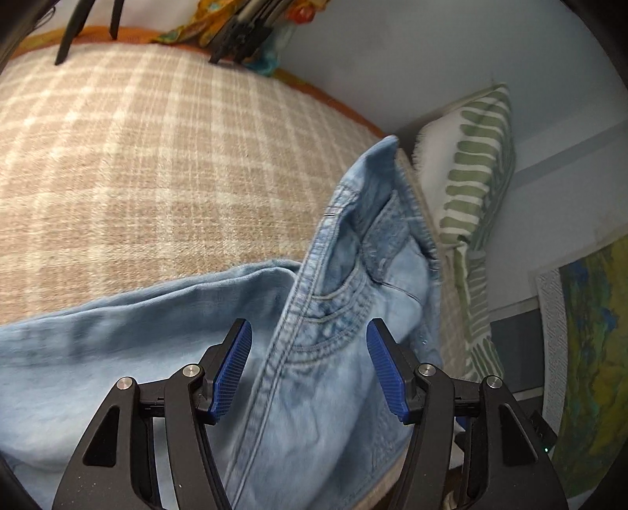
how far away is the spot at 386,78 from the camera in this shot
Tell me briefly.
The depth at the spot at 386,78 is 41.9 centimeters.
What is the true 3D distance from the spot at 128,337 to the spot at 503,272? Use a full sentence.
The Euclidean distance from the spot at 128,337 to the spot at 503,272 measures 138.4 centimeters.
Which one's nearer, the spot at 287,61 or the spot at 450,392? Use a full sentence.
Between the spot at 287,61 and the spot at 450,392, the one that comes first in depth is the spot at 450,392.
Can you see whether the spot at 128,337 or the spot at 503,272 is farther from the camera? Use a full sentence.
Looking at the spot at 128,337 and the spot at 503,272, the one further back is the spot at 503,272.
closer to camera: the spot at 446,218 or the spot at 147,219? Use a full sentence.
Out of the spot at 446,218 and the spot at 147,219, closest to the camera is the spot at 147,219.
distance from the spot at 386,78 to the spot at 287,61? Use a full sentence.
As the crow flies, the spot at 386,78 to the spot at 287,61 is 22.9 centimeters.
